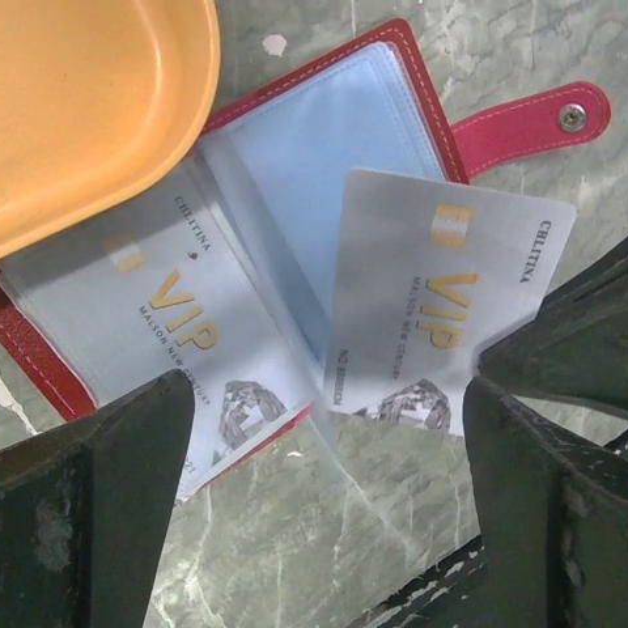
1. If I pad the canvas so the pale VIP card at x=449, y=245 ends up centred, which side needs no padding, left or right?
left
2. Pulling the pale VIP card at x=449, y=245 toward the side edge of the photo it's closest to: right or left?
right
